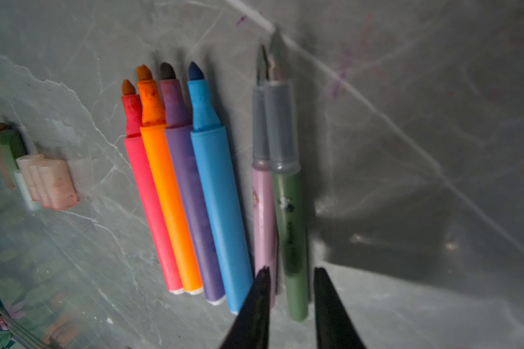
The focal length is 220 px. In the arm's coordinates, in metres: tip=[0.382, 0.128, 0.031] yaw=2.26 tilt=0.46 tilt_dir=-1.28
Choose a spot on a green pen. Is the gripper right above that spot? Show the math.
Green pen: pixel (283, 151)
Spot straight below the gripper: (287, 279)
Offset right in the image ≈ -0.003 m
Offset up in the image ≈ 0.053 m
Image right, in the arm's axes = (cos(yaw), sin(yaw)) = (cos(2.26), sin(2.26)) = (-0.636, 0.772)
Image up, in the arm's axes = (-sin(yaw), cos(yaw)) = (-0.772, -0.636)
Move = offset right × image right + offset up × image up = -0.003 × (-0.636, 0.772) + 0.053 × (-0.772, -0.636) = (-0.039, -0.036) m
Target = tip + move = (0.382, 0.128) + (-0.039, -0.036) = (0.343, 0.092) m
Distance to move = √((-0.039)² + (-0.036)²) = 0.053 m
Lined up (within 0.02 m)? 0.053 ≥ 0.02, so no
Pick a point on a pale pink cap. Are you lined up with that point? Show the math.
Pale pink cap: pixel (54, 168)
Spot straight below the gripper: (287, 279)
Offset right in the image ≈ -0.199 m
Offset up in the image ≈ 0.016 m
Image right, in the arm's axes = (cos(yaw), sin(yaw)) = (cos(2.26), sin(2.26)) = (-0.636, 0.772)
Image up, in the arm's axes = (-sin(yaw), cos(yaw)) = (-0.772, -0.636)
Move = offset right × image right + offset up × image up = -0.199 × (-0.636, 0.772) + 0.016 × (-0.772, -0.636) = (0.114, -0.164) m
Target = tip + move = (0.382, 0.128) + (0.114, -0.164) = (0.496, -0.036) m
Distance to move = √(0.114² + (-0.164)²) = 0.200 m
Lined up (within 0.02 m)? 0.200 ≥ 0.02, so no
